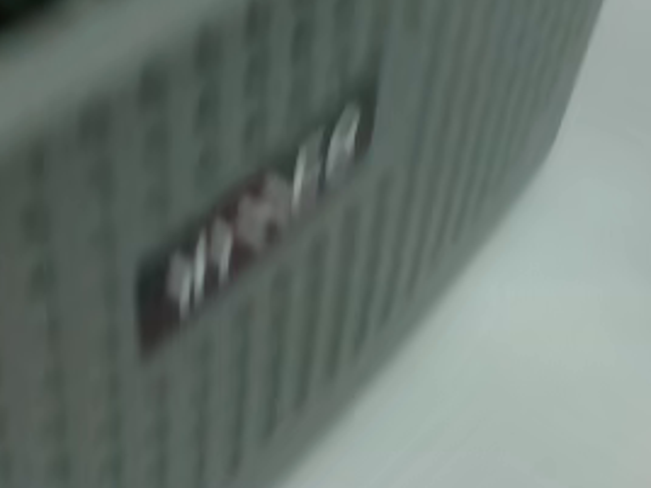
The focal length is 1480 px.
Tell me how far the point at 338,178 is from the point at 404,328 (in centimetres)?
8.5

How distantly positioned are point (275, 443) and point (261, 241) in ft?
0.214

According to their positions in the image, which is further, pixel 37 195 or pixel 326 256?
pixel 326 256

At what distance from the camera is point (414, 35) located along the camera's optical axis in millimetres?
239

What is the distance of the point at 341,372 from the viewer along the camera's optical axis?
29.1cm

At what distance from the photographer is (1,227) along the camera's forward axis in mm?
170

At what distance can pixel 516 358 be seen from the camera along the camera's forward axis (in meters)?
0.343

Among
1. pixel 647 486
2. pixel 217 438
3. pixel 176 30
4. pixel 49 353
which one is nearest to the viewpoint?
pixel 176 30

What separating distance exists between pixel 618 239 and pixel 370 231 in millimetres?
127

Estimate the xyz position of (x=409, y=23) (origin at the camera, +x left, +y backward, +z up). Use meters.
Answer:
(-0.013, -0.235, 0.034)

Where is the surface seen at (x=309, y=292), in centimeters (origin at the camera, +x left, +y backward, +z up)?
(0.3, -25.5, -0.8)

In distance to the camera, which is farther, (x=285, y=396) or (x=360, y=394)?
(x=360, y=394)

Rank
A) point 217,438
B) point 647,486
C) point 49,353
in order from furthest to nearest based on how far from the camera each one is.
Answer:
1. point 647,486
2. point 217,438
3. point 49,353

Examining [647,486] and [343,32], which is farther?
[647,486]

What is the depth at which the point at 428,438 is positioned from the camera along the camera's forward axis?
324mm

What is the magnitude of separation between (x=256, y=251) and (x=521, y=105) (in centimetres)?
10.6

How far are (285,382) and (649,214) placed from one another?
153 millimetres

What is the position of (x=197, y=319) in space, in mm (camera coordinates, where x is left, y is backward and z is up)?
(19, -223, -11)

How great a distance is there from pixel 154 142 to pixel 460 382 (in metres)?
0.164

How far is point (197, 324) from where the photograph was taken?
22.4cm

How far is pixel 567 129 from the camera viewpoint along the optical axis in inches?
15.95

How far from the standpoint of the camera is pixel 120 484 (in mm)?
230

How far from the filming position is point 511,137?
322mm
